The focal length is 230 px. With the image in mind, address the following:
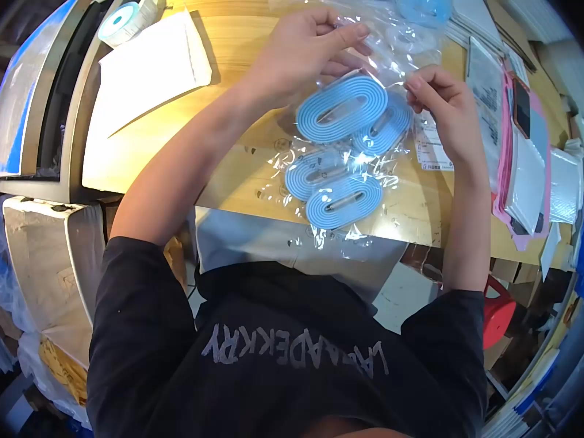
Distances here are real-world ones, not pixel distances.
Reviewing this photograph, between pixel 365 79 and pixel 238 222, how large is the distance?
335mm

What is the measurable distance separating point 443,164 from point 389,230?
0.468 ft

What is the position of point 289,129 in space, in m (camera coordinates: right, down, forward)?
(-0.003, -0.114, 0.273)

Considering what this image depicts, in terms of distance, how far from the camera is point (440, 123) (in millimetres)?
182

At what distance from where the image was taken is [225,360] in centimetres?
18.4

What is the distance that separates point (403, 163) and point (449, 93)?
0.130 meters

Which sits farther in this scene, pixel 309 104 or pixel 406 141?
pixel 406 141

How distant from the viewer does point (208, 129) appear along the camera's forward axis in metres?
0.186

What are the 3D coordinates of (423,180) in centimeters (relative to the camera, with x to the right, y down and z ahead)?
(19.7, -5.8, 29.0)

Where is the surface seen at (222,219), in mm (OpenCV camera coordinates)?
(-137, 1, 429)

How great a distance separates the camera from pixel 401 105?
0.805 feet

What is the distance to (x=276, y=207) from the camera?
29.1cm

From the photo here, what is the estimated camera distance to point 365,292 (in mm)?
457

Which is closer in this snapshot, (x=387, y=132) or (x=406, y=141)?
(x=387, y=132)

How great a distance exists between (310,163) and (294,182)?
0.030 metres

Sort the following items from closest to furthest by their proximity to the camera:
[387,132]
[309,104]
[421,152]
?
[309,104] < [387,132] < [421,152]

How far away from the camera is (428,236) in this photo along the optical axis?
1.006 ft

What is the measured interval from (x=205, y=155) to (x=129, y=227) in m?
0.126

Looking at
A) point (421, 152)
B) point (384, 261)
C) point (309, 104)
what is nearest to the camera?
point (309, 104)

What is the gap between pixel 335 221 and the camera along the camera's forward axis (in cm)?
28.4

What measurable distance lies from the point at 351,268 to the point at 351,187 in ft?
0.734

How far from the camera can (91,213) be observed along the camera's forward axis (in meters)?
0.350
